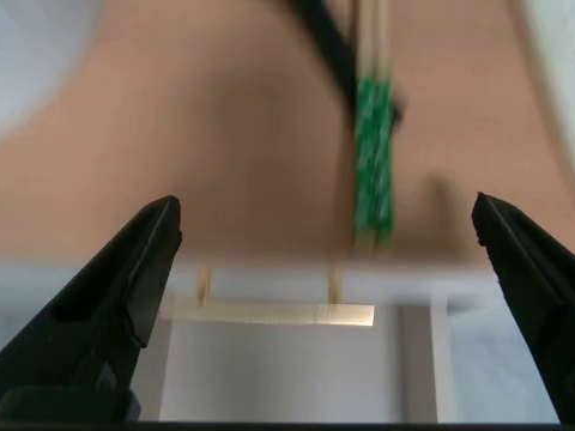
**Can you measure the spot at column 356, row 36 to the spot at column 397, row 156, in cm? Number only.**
6.6

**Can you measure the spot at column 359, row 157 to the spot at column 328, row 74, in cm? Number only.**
5.0

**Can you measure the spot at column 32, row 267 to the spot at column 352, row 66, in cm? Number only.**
16.5

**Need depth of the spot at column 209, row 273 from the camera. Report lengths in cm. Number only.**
15.8

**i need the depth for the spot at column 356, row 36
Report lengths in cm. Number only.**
18.8

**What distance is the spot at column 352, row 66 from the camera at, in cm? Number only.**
18.4

